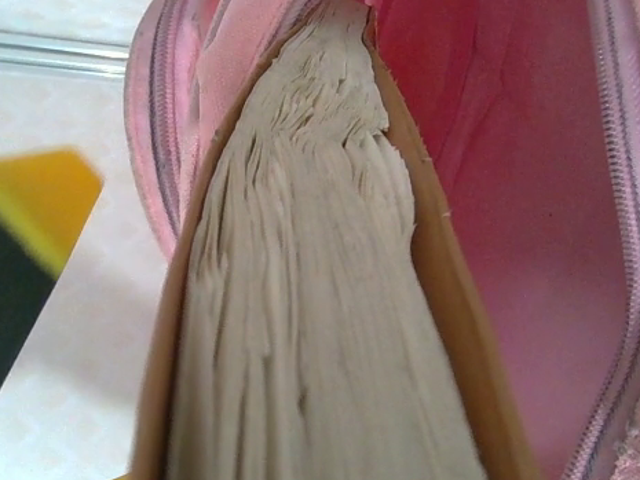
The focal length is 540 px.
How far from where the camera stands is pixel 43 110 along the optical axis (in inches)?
25.09

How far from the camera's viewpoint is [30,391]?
58.0 centimetres

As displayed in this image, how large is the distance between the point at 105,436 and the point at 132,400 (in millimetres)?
50

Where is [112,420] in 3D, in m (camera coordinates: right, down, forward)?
(-0.242, 0.210, 0.606)

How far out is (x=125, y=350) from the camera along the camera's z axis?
0.625m

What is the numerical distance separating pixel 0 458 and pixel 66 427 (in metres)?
0.074

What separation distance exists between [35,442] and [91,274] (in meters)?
0.199

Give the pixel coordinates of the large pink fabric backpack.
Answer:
[500, 121]

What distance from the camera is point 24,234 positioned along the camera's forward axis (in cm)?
13.0

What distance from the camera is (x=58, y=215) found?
0.457 ft

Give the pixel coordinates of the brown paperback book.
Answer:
(304, 341)

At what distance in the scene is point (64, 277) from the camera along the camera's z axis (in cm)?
61.4

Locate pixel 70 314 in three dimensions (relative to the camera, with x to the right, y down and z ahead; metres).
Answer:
(-0.292, 0.087, 0.609)

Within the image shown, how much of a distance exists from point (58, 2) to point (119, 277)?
308 millimetres

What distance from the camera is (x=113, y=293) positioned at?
0.630 m

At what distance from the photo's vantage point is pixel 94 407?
601 millimetres
